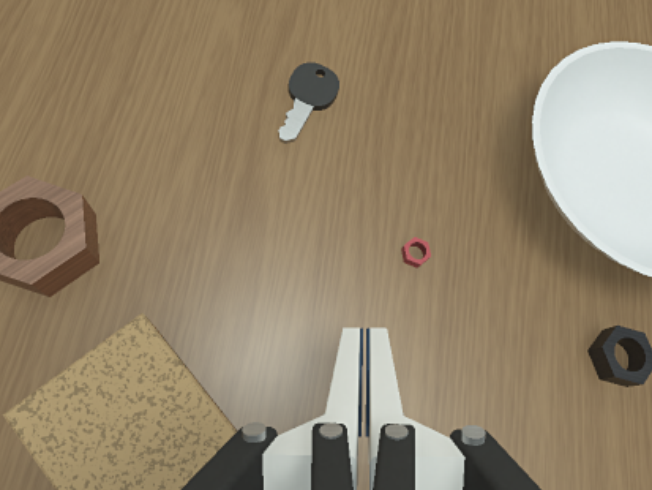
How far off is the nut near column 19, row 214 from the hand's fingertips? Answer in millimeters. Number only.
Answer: 123
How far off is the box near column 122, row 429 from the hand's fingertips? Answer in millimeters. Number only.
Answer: 70
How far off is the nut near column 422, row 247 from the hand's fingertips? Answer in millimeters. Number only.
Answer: 60
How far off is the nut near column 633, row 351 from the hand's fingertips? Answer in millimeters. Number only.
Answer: 111
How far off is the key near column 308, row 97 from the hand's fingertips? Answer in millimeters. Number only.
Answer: 112
